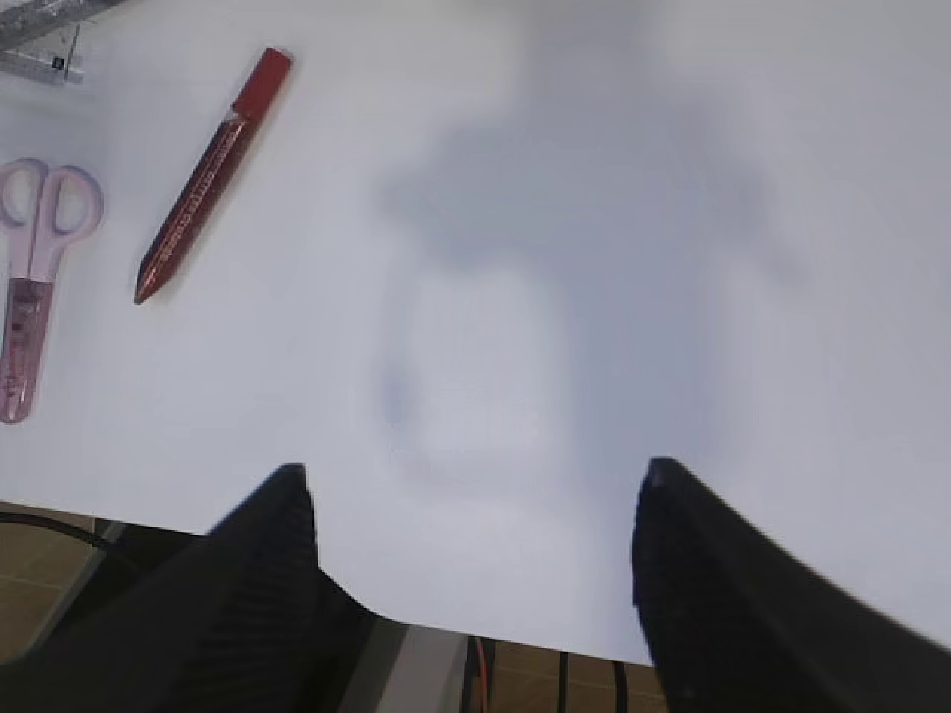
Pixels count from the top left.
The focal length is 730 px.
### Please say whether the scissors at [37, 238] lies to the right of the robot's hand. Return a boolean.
False

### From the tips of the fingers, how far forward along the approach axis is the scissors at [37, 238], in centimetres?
Approximately 23.4cm.

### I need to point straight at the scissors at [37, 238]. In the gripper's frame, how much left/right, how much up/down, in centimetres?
Left: 19.7cm / down: 3.0cm.

